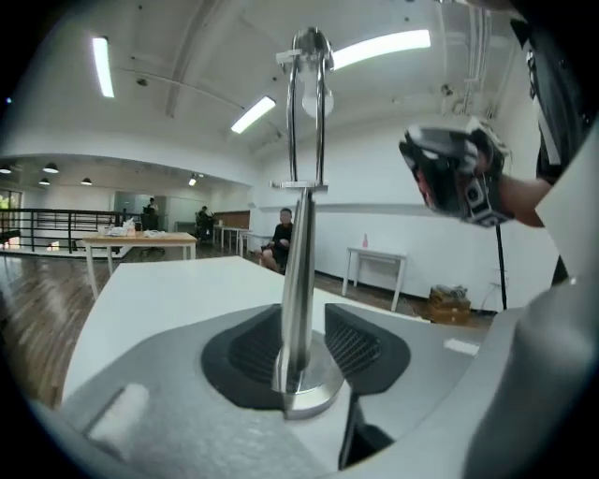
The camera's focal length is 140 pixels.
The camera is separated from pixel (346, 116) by 2132 millimetres.
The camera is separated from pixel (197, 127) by 2550 millimetres.
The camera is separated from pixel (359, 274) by 2394 millimetres.
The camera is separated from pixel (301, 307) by 131 millimetres.
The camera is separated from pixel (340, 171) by 2539 millimetres.
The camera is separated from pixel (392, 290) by 2025 millimetres.
